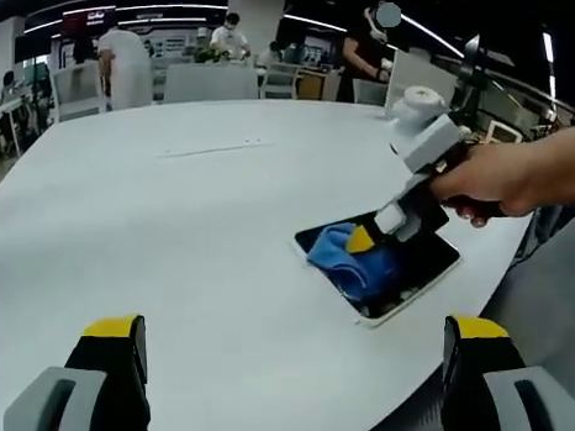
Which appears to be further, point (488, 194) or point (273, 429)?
point (488, 194)

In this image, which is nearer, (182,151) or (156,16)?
(182,151)

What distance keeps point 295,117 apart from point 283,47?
3576mm

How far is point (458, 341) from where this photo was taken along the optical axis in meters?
0.075

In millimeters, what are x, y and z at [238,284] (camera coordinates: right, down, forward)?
(-55, 77, 283)

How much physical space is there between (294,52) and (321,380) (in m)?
4.359

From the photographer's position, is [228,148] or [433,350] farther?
[228,148]

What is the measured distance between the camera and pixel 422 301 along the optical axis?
281 mm

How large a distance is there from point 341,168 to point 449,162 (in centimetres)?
38.1

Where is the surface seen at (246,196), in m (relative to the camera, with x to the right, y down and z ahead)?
(-0.070, -0.031, 0.440)

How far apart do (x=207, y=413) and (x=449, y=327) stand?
188mm

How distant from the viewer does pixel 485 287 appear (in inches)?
11.93

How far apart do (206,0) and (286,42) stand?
205.0 centimetres

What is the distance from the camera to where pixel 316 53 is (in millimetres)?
4429

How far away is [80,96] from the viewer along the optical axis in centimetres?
136.0

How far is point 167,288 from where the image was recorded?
26.2cm

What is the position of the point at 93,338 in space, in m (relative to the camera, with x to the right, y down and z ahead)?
(-0.074, 0.047, 0.071)

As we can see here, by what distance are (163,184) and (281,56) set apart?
3965 mm

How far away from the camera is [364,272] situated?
28.8 cm

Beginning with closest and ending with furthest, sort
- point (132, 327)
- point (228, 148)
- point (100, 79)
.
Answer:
point (132, 327) → point (228, 148) → point (100, 79)

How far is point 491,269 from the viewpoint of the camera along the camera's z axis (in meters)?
0.336

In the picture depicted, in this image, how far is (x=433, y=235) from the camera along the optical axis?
395 millimetres

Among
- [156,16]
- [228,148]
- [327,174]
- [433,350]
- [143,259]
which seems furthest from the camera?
[156,16]
